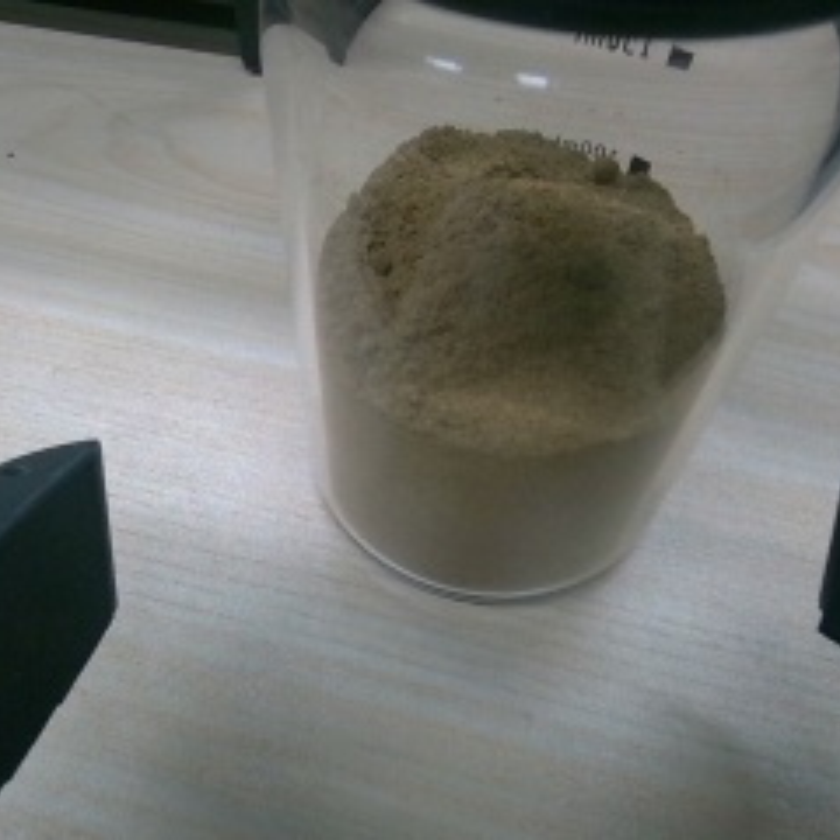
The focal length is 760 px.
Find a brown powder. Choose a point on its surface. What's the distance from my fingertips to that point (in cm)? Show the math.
Where the fingertips would meet: at (454, 463), depth ≈ 11.2 cm
Brown powder: at (523, 299), depth ≈ 9.4 cm
Forward = object depth − fingertip depth = 9.4 − 11.2 = -1.8 cm
Right of the fingertips ≈ 0.7 cm
Down from the fingertips ≈ -2.1 cm
Straight-line distance = √(forward² + right² + down²) = √((-1.8)² + 0.7² + (-2.1)²) = 2.9 cm
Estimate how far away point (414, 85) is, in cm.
8.5
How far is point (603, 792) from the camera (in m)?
0.135
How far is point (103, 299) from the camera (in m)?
0.213
